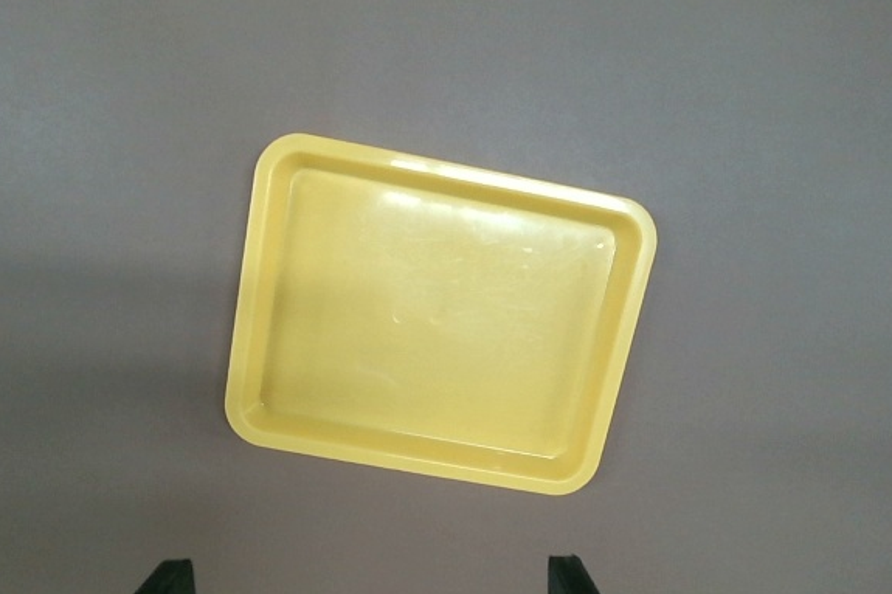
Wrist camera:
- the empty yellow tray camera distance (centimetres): 53.7
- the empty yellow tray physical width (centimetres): 33.6
